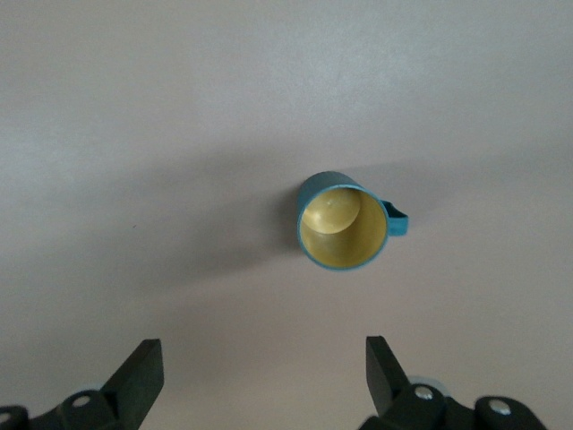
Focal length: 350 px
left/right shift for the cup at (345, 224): right by 7.9 cm
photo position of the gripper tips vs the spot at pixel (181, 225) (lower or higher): lower
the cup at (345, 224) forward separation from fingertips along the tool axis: 24.7 cm
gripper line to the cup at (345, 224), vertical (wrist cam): up by 2.2 cm
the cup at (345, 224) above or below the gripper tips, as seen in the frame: above
